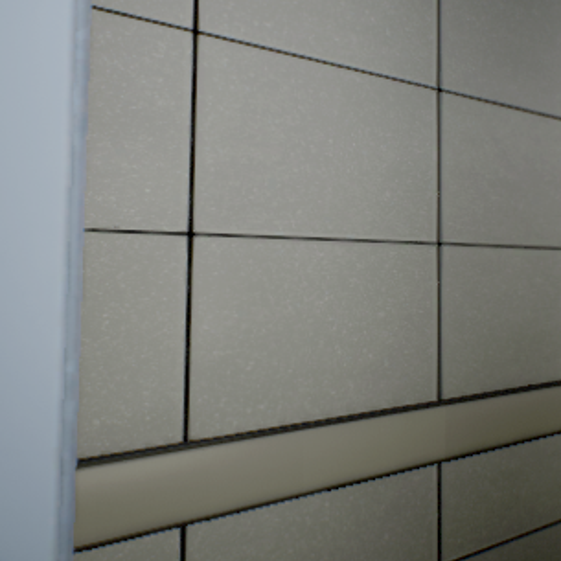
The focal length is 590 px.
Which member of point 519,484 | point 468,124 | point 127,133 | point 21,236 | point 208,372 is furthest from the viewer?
point 519,484

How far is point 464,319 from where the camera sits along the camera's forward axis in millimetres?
1868

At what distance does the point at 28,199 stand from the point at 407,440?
1.20 m

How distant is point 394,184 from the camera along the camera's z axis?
5.60ft

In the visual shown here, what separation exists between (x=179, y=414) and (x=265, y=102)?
31.2 inches

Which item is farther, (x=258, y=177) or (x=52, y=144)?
(x=258, y=177)

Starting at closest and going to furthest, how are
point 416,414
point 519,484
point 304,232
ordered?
point 304,232 → point 416,414 → point 519,484

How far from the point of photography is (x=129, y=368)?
52.8 inches

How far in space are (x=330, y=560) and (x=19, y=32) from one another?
144 centimetres

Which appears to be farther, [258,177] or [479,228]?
[479,228]

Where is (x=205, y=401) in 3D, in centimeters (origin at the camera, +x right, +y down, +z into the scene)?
(-17, 28, 143)

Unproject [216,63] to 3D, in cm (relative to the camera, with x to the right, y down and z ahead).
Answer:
(-16, -54, 141)

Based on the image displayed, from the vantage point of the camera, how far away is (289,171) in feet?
5.01

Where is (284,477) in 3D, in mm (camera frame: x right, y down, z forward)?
(14, 476, 1497)

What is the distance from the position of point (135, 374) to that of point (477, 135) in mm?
1305

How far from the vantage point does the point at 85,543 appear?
1.27 metres

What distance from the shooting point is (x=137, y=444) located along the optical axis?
1.35m

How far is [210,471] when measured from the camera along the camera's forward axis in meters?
1.40

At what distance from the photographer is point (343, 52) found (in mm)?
1600

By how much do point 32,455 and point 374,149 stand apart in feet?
3.76

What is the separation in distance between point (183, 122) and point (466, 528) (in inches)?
59.0

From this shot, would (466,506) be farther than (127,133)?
Yes

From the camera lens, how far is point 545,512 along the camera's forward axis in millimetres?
2090
